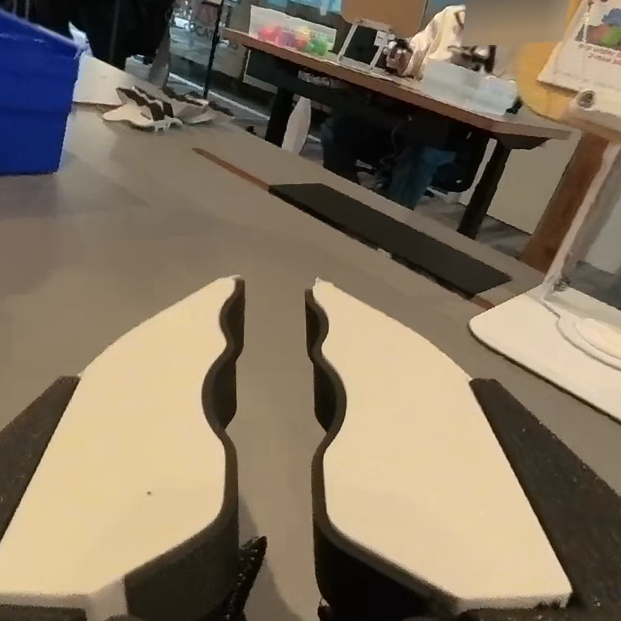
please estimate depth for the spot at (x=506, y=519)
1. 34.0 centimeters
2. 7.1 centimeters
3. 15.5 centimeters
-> 2
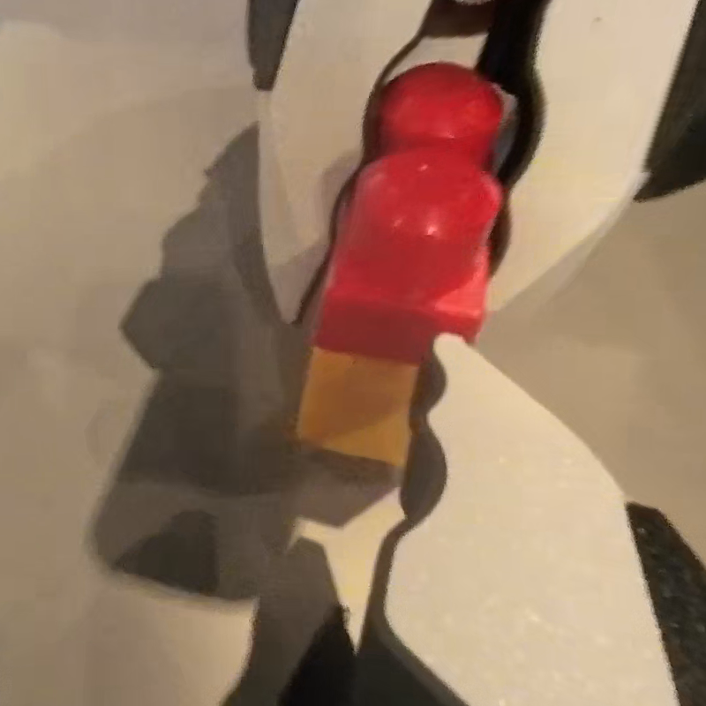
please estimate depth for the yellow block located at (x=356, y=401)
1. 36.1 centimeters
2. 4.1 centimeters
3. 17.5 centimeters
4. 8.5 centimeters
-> 3
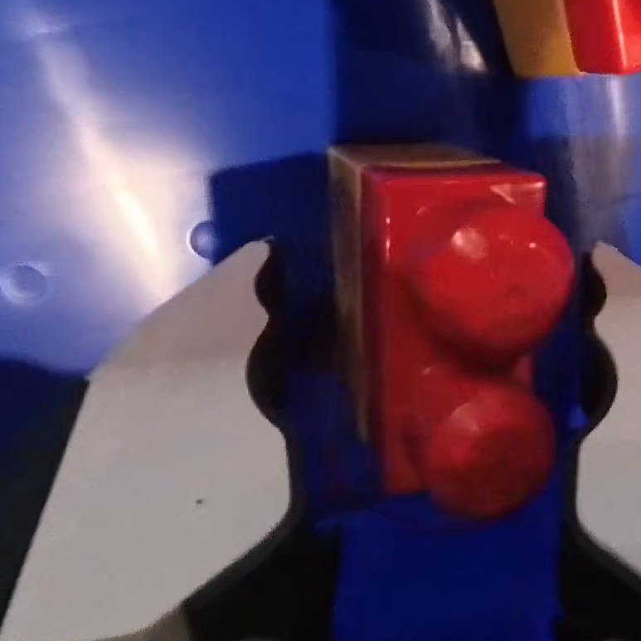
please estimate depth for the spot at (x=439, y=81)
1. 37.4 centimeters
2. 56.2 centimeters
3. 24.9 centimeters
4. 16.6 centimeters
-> 4
